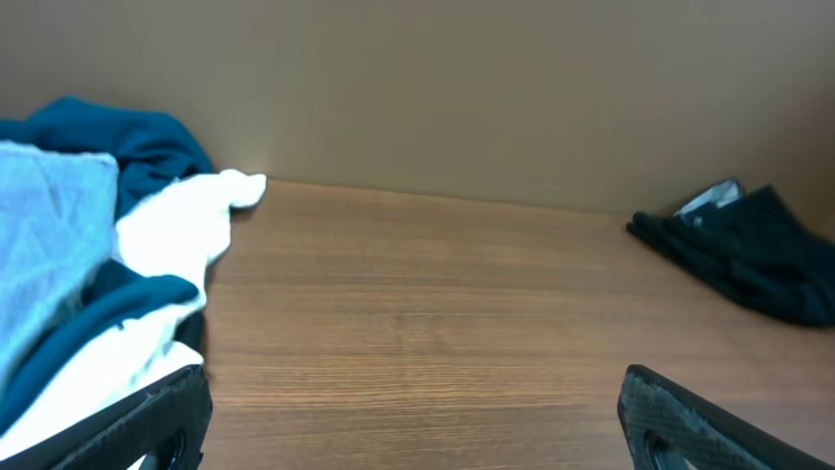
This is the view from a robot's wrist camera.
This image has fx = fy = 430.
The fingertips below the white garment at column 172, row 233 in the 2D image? yes
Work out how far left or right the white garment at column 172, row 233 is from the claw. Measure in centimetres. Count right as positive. -23.6
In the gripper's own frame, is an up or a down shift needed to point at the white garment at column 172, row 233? down
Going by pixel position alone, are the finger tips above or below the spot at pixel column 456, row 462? above
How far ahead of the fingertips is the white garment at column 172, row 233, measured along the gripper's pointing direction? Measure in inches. 11.5
